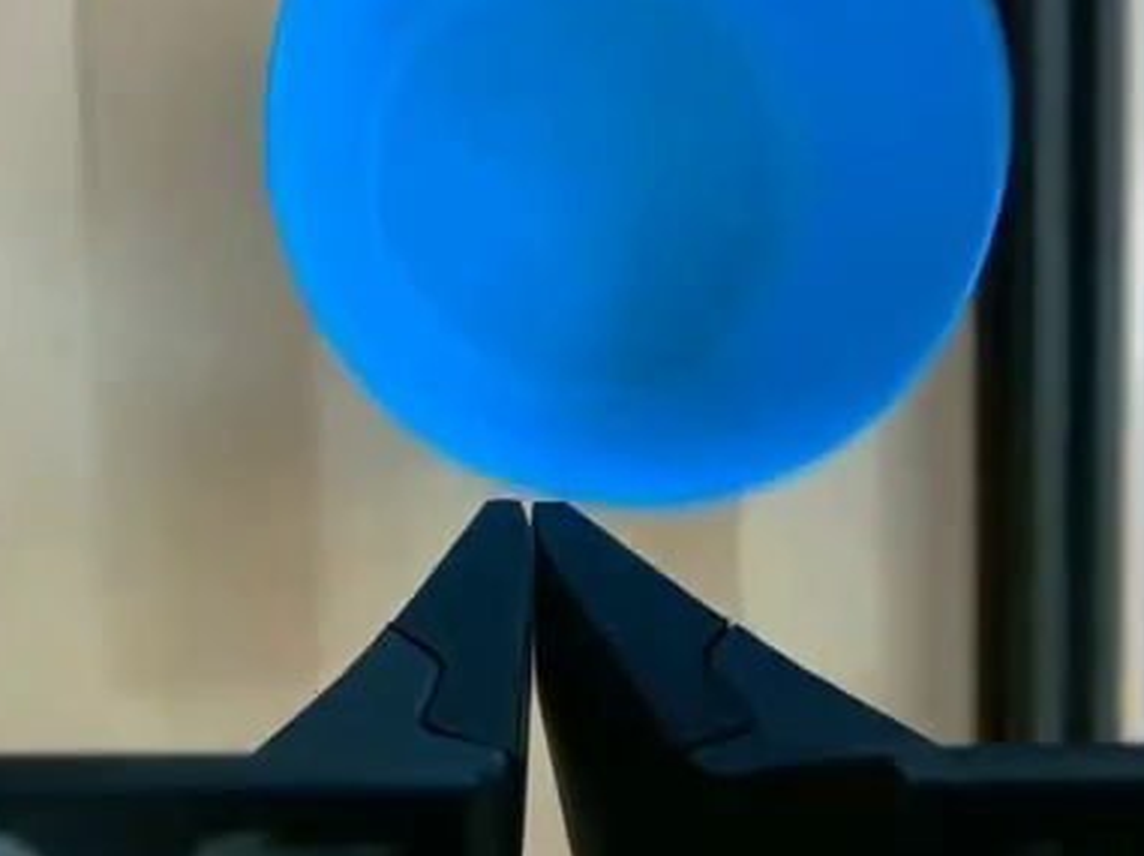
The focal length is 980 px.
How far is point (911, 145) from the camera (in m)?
0.166
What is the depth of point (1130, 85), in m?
0.192
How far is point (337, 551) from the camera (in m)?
0.198
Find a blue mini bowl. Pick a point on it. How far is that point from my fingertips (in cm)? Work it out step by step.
Where the fingertips would meet: pixel (553, 553), depth ~ 10.9 cm
Blue mini bowl: pixel (638, 79), depth ~ 19.5 cm
Ahead = object depth - fingertip depth = 19.5 - 10.9 = 8.6 cm
Right of the fingertips ~ 2.5 cm
Down from the fingertips ~ -8.0 cm
Total distance = sqrt(ahead**2 + right**2 + down**2) = sqrt(8.6**2 + 2.5**2 + (-8.0)**2) = 12.0 cm
